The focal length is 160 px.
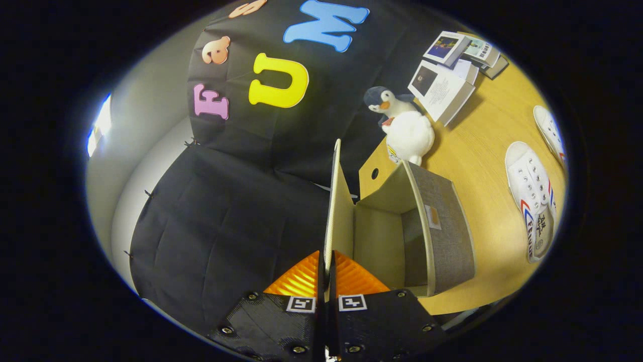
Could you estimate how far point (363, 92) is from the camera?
2.034 feet

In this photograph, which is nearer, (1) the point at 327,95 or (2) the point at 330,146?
(1) the point at 327,95

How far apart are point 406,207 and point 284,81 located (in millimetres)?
799

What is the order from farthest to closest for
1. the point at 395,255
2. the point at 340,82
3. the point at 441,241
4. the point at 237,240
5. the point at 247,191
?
1. the point at 247,191
2. the point at 237,240
3. the point at 340,82
4. the point at 395,255
5. the point at 441,241

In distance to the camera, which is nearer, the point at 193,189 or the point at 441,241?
the point at 441,241

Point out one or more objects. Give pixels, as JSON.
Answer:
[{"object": "bench", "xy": [482, 151]}]

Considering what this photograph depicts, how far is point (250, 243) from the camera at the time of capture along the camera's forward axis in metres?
0.786

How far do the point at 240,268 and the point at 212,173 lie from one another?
29.36 inches

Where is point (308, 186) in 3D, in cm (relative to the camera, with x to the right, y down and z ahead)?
(-12.0, -0.6, 110.1)

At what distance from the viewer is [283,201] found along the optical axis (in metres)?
0.992

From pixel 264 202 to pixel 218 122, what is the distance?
721 mm

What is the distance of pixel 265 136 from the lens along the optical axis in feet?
3.020

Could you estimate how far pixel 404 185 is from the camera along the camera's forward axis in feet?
0.995

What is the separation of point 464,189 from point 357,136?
0.643 metres

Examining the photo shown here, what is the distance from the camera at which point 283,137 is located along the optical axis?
906 millimetres

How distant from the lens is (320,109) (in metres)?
0.734

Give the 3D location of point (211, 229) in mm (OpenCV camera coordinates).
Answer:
(-664, 274, 753)

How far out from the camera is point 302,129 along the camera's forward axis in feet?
2.787
